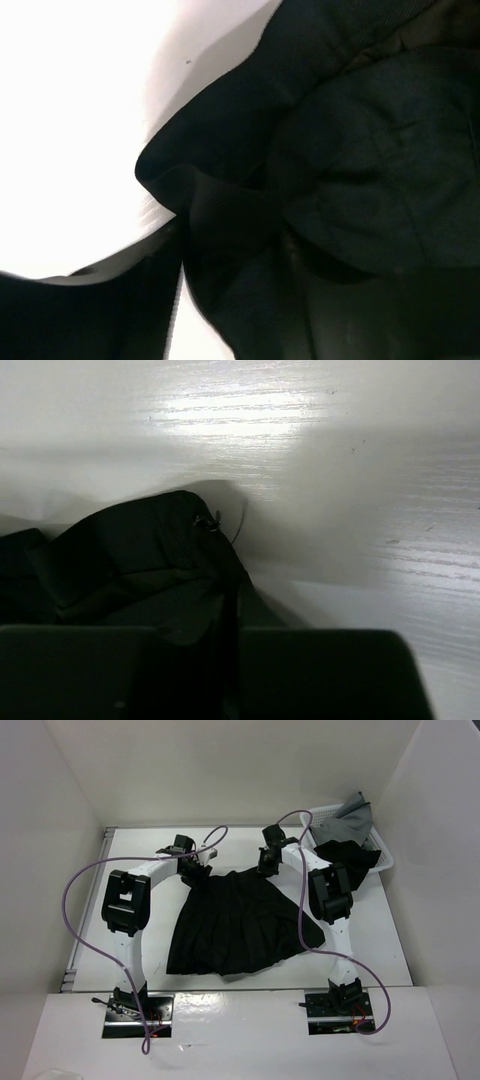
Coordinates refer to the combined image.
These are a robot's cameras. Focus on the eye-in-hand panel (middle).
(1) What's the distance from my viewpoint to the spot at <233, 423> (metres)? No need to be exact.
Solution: 0.12 m
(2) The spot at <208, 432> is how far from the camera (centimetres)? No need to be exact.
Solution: 12 cm
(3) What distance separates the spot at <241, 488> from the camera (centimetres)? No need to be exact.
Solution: 13 cm
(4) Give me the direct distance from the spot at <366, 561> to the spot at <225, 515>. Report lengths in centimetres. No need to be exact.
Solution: 7 cm
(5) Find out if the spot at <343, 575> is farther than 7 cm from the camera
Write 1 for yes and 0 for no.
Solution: 1
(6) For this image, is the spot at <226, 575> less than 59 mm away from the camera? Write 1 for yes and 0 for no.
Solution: 0
